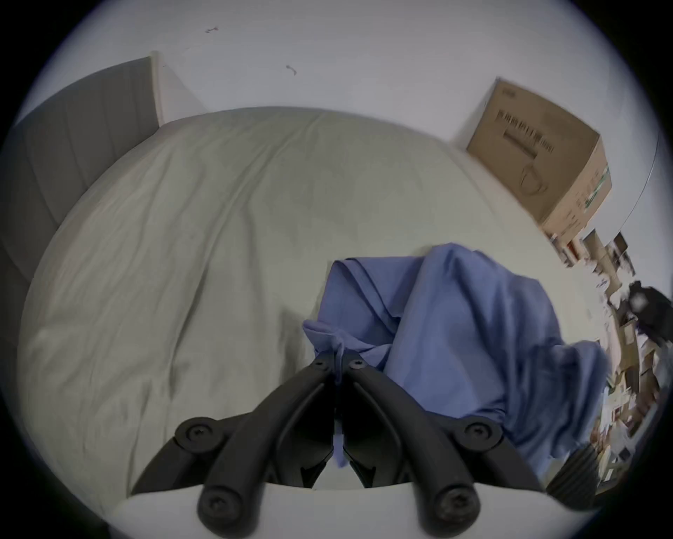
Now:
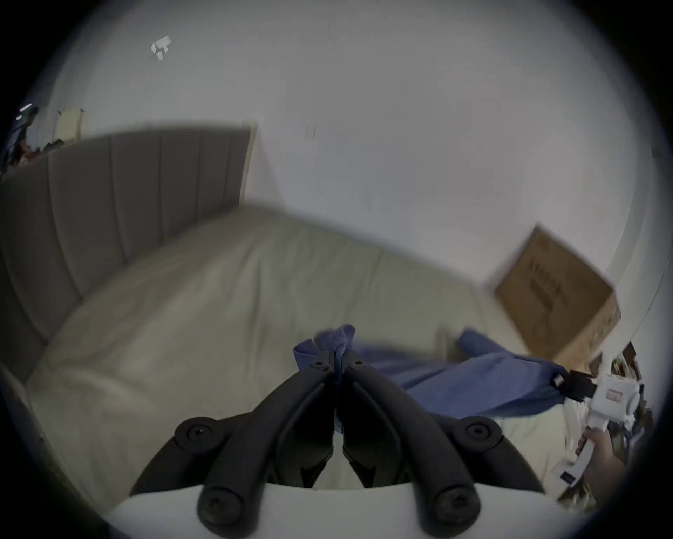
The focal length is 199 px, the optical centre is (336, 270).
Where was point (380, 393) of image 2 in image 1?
on the gripper
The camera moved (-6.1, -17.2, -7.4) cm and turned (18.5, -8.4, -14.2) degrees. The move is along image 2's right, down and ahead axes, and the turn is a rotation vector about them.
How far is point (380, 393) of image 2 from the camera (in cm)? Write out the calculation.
In image 1: it moves with the camera, so can't triangulate
Depth ≈ 6.5 cm
